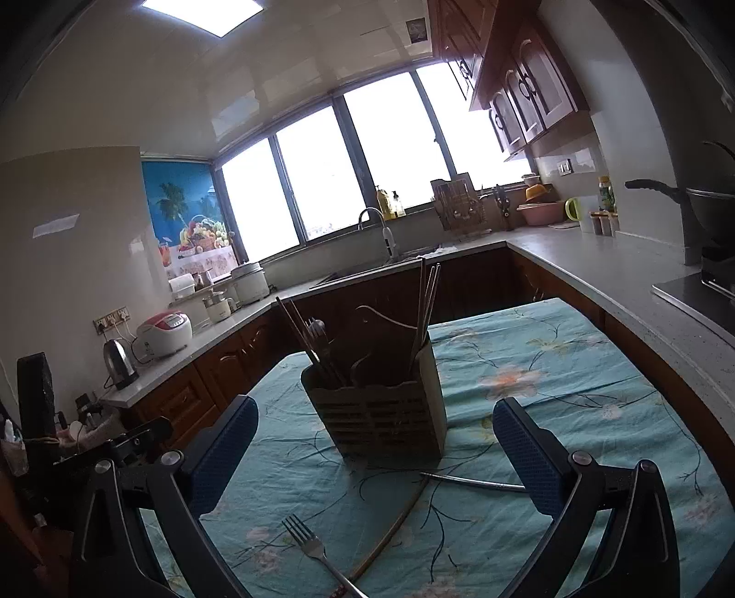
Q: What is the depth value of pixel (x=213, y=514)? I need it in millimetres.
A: About 274mm.
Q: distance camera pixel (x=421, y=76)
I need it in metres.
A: Maybe 1.58m.
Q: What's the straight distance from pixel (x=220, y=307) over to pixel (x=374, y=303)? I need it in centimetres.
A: Approximately 103cm.
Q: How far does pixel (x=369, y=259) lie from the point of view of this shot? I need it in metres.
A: Roughly 2.04m.
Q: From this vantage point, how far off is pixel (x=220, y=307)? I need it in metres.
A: Close to 1.68m.
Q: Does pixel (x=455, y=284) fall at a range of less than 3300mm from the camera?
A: Yes.
